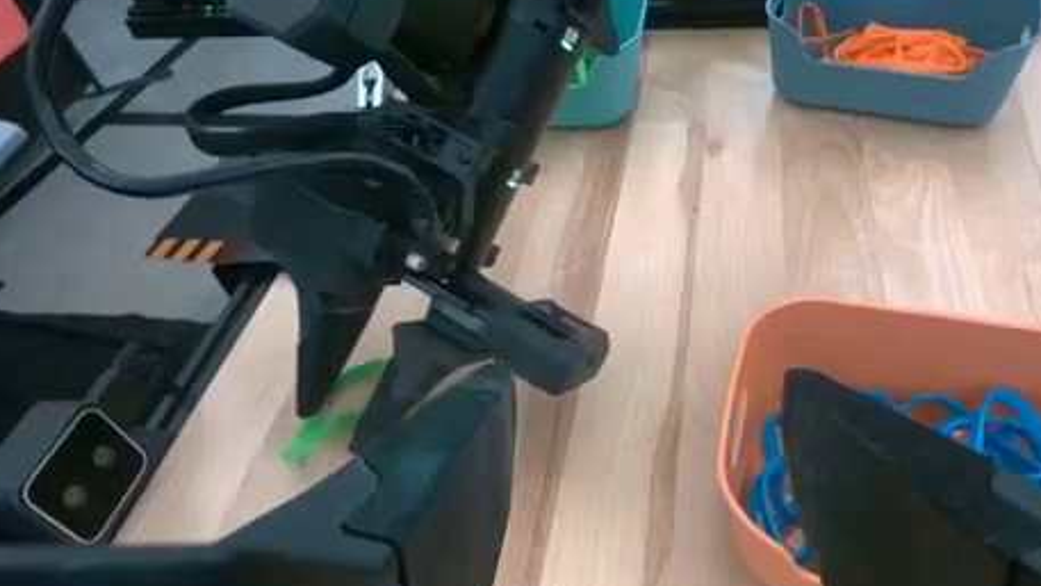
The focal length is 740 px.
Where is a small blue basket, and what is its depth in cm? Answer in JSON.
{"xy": [971, 1], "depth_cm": 46.8}
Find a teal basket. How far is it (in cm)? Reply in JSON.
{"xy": [600, 94], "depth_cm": 46.3}
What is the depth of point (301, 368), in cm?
31.6
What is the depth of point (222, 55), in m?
2.40
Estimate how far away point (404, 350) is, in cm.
29.3
